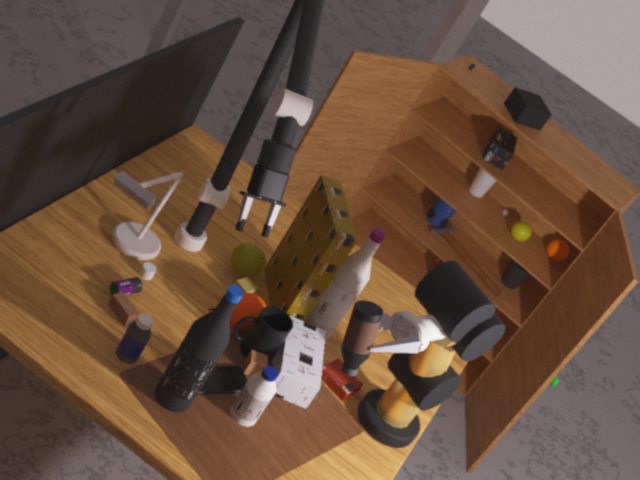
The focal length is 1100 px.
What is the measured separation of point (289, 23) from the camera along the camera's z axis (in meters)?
2.266

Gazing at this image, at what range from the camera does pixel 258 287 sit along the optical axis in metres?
2.519

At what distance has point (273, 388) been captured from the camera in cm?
212.8

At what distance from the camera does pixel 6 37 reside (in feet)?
12.930

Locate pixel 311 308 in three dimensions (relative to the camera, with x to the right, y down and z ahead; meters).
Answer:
(-0.019, 0.150, 2.398)

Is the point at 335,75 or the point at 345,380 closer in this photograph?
the point at 345,380

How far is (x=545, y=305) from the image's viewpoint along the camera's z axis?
3.347m

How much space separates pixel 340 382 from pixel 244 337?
0.760 feet

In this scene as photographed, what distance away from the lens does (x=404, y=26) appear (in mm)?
5800

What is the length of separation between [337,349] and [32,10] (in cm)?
231.2

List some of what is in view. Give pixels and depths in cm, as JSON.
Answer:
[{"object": "box", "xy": [311, 250], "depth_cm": 236.1}]

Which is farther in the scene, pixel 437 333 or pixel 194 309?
pixel 194 309

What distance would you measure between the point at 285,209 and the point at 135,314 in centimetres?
70.3

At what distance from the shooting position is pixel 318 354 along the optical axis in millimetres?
2330

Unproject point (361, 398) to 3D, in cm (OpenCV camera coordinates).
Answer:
(9.1, 34.7, 239.7)

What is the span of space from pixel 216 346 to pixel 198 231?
20.67 inches

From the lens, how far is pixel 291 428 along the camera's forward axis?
2223 millimetres

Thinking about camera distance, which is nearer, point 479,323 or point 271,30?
point 479,323
